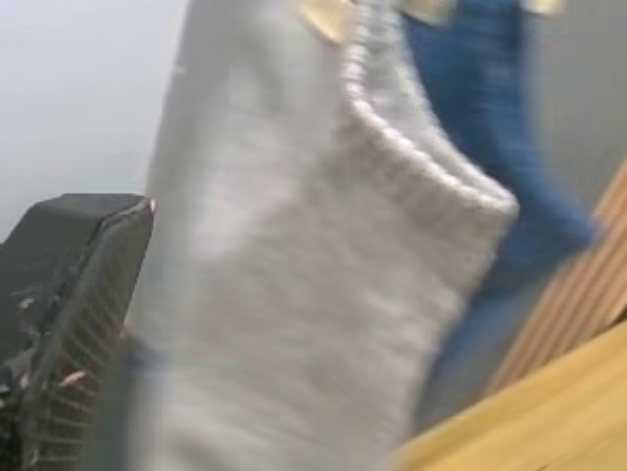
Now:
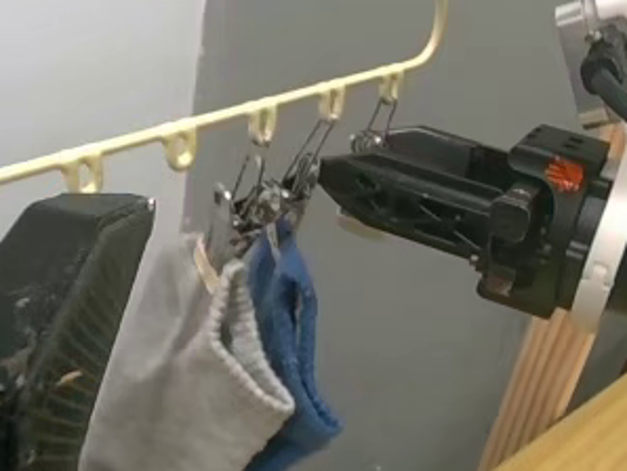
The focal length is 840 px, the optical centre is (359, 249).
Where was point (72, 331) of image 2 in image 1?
on the gripper
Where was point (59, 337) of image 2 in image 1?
on the gripper
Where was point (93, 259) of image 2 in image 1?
on the gripper
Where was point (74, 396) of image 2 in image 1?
on the gripper
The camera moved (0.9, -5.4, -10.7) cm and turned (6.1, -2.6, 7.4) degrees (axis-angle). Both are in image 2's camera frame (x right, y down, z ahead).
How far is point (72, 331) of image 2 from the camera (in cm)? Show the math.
Same point in image 1: it moves with the camera, so can't triangulate
Depth by eye ≈ 7.2 cm
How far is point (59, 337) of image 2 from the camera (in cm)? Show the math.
Same point in image 1: it moves with the camera, so can't triangulate
Depth by eye ≈ 6.9 cm
